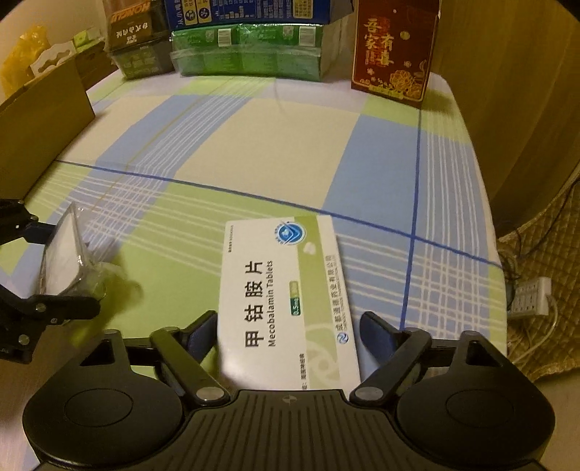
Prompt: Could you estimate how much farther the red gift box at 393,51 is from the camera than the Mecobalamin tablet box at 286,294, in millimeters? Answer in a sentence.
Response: How much farther the red gift box at 393,51 is than the Mecobalamin tablet box at 286,294 from the camera: 119 mm.

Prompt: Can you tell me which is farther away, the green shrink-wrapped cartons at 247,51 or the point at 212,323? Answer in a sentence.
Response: Between the green shrink-wrapped cartons at 247,51 and the point at 212,323, the more distant from the lens is the green shrink-wrapped cartons at 247,51.

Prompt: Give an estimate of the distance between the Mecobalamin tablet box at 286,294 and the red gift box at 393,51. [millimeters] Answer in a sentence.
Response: The 3D distance between the Mecobalamin tablet box at 286,294 and the red gift box at 393,51 comes to 325 mm.

